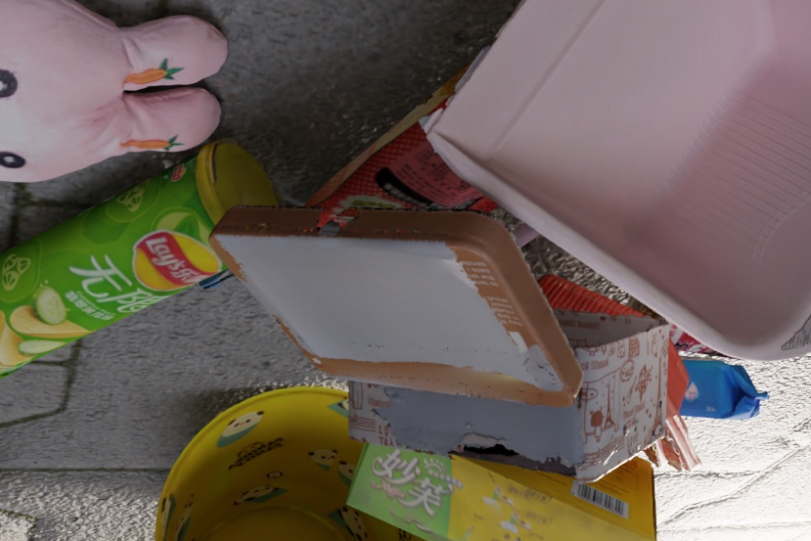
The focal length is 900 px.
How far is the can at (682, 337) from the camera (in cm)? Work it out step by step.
Opposite edges: (628, 296), (727, 358)
Physical size ≈ 10.0 cm
Size in the image = sqrt((727 - 628)^2 + (358 - 296)^2) = 117 px
Distance = focal length * physical size / size in the image = 900 * 10.0 / 117 = 76.9 cm
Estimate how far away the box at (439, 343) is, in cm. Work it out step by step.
Opposite edges: (210, 245), (665, 329)
Physical size ≈ 26.7 cm
Size in the image = sqrt((665 - 210)^2 + (329 - 245)^2) = 463 px
Distance = focal length * physical size / size in the image = 900 * 26.7 / 463 = 51.9 cm
